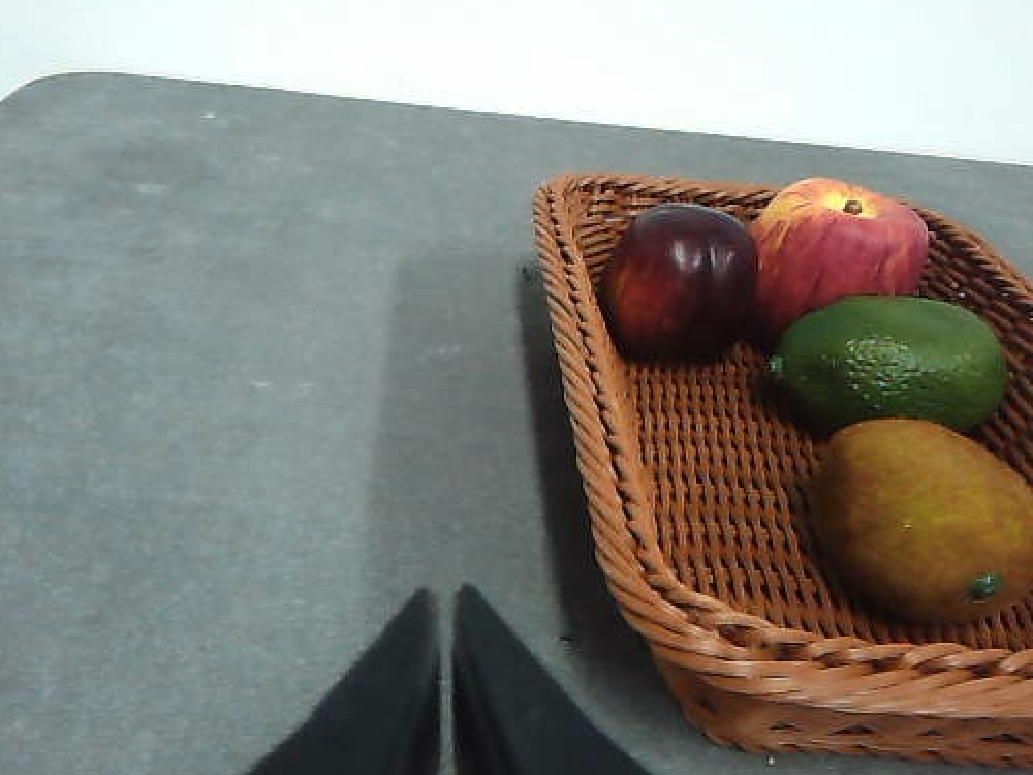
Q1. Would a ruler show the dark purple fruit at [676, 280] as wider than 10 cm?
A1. Nope.

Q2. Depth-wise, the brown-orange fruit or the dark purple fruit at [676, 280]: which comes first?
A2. brown-orange fruit

